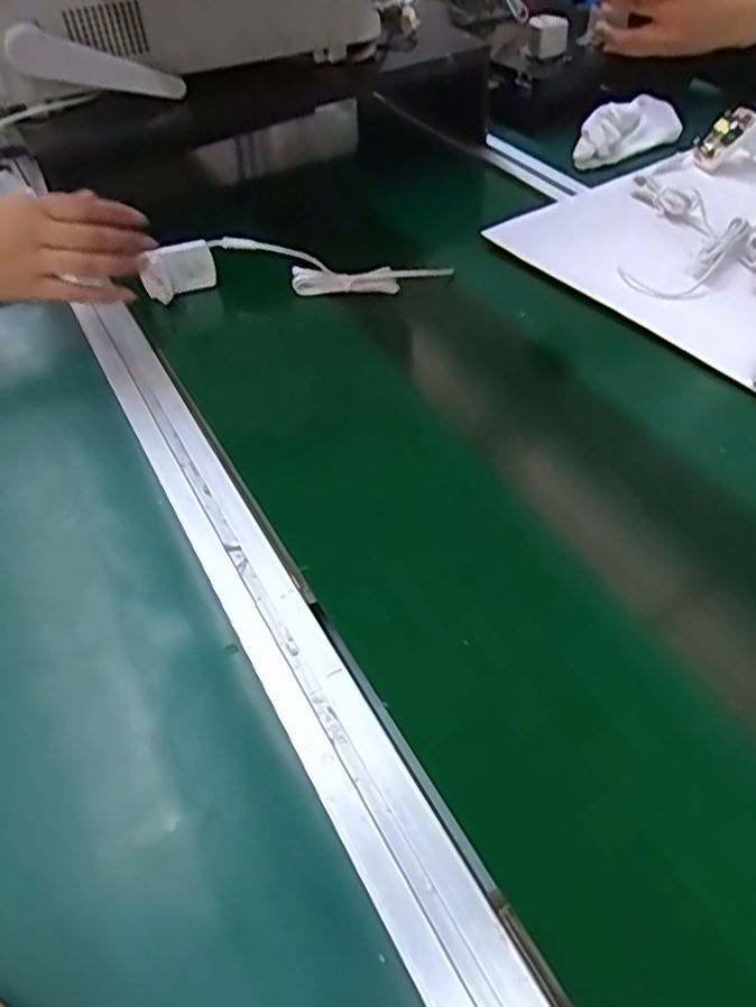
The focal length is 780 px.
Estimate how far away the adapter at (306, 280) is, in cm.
65.4
